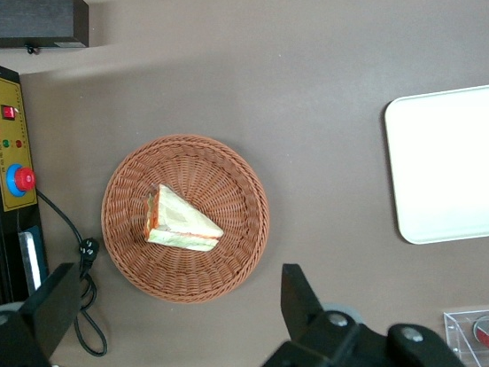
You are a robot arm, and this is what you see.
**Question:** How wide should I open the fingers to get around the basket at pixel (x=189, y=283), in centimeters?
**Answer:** 29.2 cm wide.

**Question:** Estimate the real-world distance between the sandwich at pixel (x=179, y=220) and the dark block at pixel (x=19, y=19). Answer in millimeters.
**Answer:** Best guess: 444 mm.

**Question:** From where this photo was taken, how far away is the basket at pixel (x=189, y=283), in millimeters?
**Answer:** That's 621 mm.

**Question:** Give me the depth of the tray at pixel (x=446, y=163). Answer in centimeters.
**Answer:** Its depth is about 61.0 cm.

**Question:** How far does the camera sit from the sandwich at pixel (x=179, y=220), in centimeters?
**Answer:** Close to 55.1 cm.

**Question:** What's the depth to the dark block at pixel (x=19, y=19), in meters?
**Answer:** The camera is 0.595 m from the dark block at pixel (x=19, y=19).

